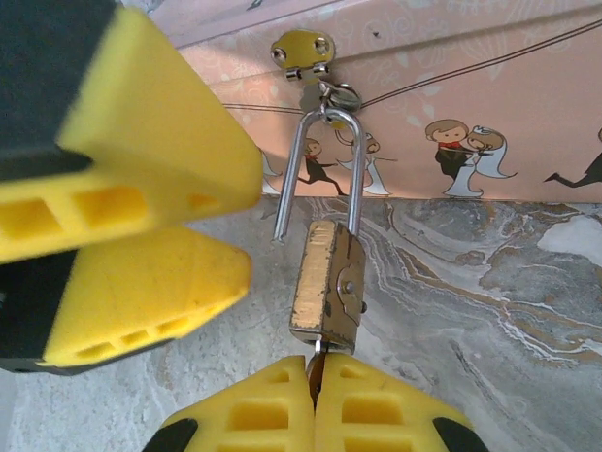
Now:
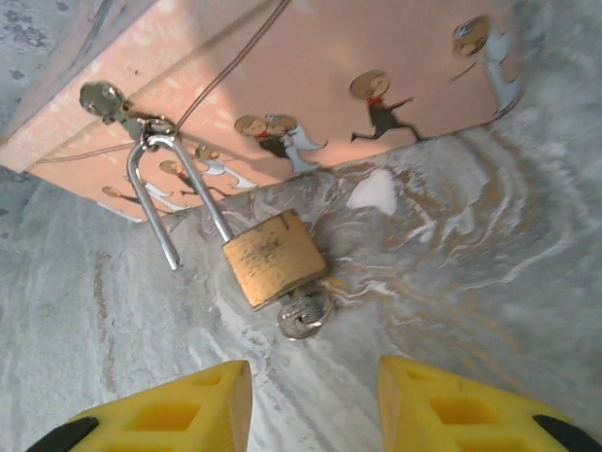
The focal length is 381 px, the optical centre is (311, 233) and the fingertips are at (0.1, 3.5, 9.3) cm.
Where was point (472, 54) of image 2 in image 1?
out of view
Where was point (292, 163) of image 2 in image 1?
[452, 184]
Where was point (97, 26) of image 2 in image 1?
out of view
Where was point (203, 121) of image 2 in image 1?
[397, 109]
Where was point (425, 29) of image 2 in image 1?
out of view
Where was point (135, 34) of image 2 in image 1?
out of view
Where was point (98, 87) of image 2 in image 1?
[310, 37]
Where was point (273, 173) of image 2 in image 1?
[419, 188]
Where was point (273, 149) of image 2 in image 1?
[446, 163]
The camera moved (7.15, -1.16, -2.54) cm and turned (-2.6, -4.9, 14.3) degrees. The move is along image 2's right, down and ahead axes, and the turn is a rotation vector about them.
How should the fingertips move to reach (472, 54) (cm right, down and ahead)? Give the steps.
Match in image 1: out of view, so can't triangulate
Depth by eye ≈ 10.3 cm
Right of the camera = (x - centre x) * depth / focal length = (472 - 311) * 10.3 / 381 = 4.4 cm
Down from the camera = (y - centre y) * depth / focal length = (54 - 233) * 10.3 / 381 = -4.8 cm
From the fingertips = (right, down, depth) - fingertips = (4.4, -4.8, 10.3) - (0.1, 3.5, 9.3) = (4.3, -8.3, 1.0) cm
Would closing now pinch that exact spot? no
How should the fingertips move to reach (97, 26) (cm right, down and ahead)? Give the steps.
Match in image 1: out of view, so can't triangulate
Depth by eye ≈ 15.3 cm
Right of the camera = (x - centre x) * depth / focal length = (97 - 311) * 15.3 / 381 = -8.6 cm
Down from the camera = (y - centre y) * depth / focal length = (26 - 233) * 15.3 / 381 = -8.3 cm
From the fingertips = (right, down, depth) - fingertips = (-8.6, -8.3, 15.3) - (0.1, 3.5, 9.3) = (-8.7, -11.8, 6.0) cm
Would closing now pinch that exact spot? no
